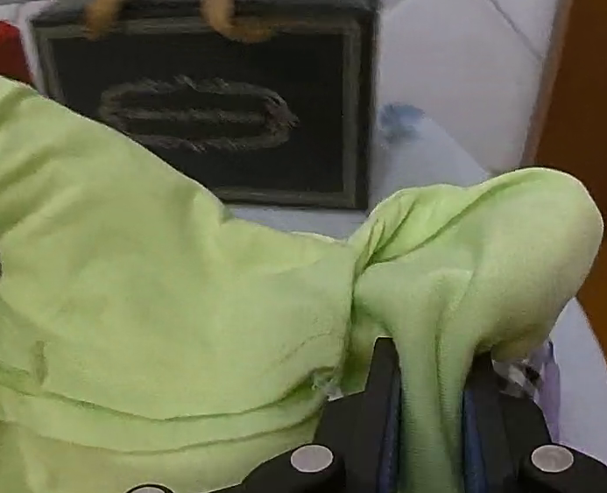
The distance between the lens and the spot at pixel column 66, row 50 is 39 cm.
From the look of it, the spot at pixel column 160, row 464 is 14 cm from the camera.
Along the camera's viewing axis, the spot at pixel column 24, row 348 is 16 cm out.
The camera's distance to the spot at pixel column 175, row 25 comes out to 36 cm.
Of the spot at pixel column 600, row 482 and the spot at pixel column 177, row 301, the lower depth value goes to the spot at pixel column 600, row 482.
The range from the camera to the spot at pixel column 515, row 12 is 62 cm.
